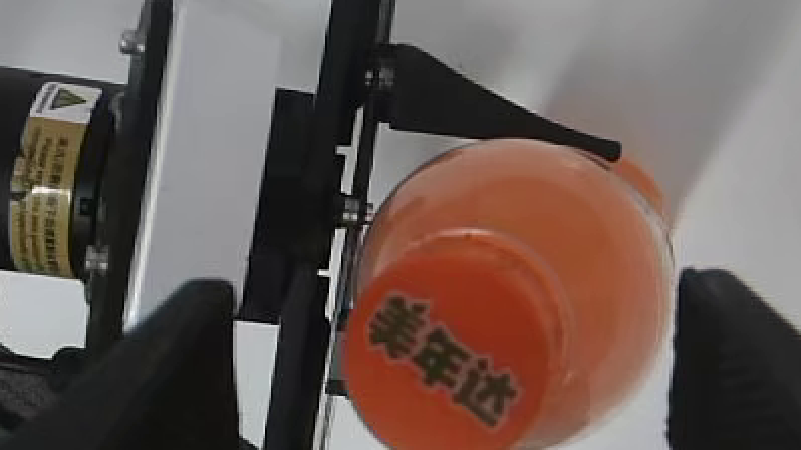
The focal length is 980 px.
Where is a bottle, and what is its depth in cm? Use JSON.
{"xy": [516, 272], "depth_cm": 13.3}
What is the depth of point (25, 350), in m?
0.417
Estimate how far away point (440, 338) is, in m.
0.130
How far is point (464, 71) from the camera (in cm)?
37.6
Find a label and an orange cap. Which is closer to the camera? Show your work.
Label: at (45, 171), depth: about 25.2 cm
Orange cap: at (450, 356), depth: about 12.9 cm
Depths: 12.9 < 25.2
Closer: orange cap
